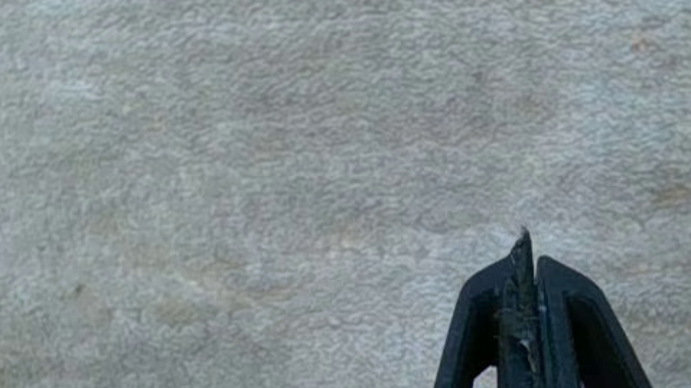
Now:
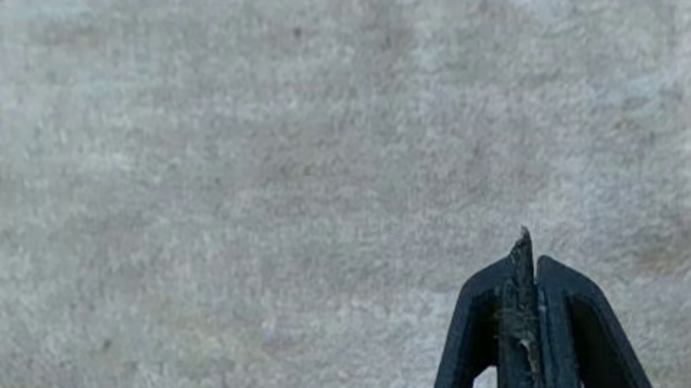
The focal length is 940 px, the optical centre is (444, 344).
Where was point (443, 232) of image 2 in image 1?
[441, 168]
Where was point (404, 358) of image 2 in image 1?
[400, 304]
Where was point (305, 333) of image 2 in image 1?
[292, 278]
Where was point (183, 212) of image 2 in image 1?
[156, 146]
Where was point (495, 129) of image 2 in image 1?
[498, 51]
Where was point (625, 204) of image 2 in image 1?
[641, 136]
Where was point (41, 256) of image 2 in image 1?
[2, 194]
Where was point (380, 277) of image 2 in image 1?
[372, 217]
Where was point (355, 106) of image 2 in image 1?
[342, 26]
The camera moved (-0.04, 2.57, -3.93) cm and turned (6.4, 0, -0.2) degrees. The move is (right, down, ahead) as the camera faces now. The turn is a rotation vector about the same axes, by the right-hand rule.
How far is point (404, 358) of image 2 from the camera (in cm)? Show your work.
Match in image 1: (400, 304)
Lens distortion: small
Corrected for the turn = (400, 304) rotated by (-6.4, 0, 0.2) degrees = (400, 409)
Parallax in y = 409 - 358 = 51 px
Pixels from centre = 409 - 344 = 65 px
Depth = (focal length · move down - pixels from centre · move ahead) / parallax = (940 · 2.57 - 65 · (-3.93)) / 51 = (2415.8 - (-255.45)) / 51 = 2671.25 / 51 = 52.4 cm
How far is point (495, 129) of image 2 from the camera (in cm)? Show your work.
Match in image 1: (498, 51)
Lens distortion: small
Corrected for the turn = (498, 51) rotated by (-6.4, 0, 0.2) degrees = (497, 163)
Parallax in y = 163 - 129 = 34 px
Pixels from centre = 163 - 344 = -181 px
Depth = (focal length · move down - pixels from centre · move ahead) / parallax = (940 · 2.57 - (-181) · (-3.93)) / 34 = (2415.8 - 711.33) / 34 = 1704.47 / 34 = 50.1 cm
